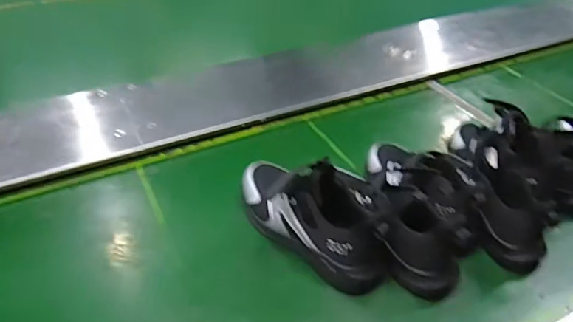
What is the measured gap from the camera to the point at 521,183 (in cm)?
69.3

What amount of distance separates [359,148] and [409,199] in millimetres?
402

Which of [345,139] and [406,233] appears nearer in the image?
[406,233]

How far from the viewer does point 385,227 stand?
58.8 cm

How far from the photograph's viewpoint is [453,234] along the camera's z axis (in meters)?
0.577

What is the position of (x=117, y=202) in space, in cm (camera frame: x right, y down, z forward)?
(-27.1, 6.7, 77.1)

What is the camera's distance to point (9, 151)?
2.801 ft

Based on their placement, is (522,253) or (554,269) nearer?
(522,253)

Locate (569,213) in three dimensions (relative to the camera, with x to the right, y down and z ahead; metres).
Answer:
(0.454, 0.085, 0.770)

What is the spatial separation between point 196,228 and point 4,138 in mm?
401

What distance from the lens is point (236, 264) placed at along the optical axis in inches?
29.10

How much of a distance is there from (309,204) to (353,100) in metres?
0.475

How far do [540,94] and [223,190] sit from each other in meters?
0.745

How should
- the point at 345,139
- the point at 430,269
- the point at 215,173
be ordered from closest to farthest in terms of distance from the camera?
the point at 430,269 < the point at 215,173 < the point at 345,139

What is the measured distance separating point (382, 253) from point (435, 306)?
94 mm

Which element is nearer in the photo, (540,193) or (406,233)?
(406,233)

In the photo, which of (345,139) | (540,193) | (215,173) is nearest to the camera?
(540,193)

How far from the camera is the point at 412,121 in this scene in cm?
103.0

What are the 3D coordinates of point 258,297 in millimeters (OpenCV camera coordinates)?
(-39, 192, 678)

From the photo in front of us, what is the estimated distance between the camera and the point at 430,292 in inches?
24.54

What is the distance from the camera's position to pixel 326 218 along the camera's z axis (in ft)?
2.049

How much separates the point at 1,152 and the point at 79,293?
1.247ft

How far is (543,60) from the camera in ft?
4.158
